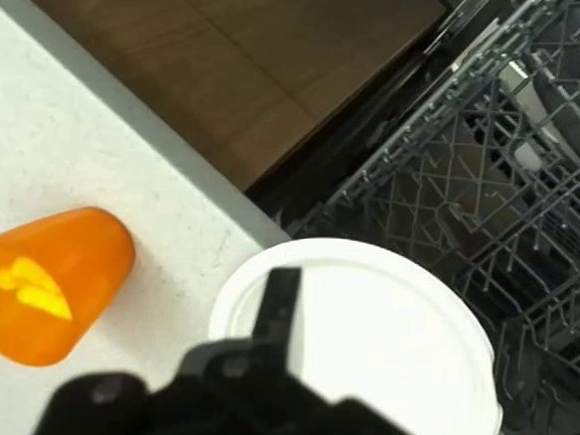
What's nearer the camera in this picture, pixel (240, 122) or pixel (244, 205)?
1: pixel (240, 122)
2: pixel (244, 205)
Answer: 2
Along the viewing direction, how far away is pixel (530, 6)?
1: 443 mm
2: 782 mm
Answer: 1
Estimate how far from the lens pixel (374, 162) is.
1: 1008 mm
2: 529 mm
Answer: 2
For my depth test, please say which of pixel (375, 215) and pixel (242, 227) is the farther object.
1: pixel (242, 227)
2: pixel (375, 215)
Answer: 2
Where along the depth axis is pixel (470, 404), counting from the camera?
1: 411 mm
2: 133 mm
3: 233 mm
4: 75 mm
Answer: 1
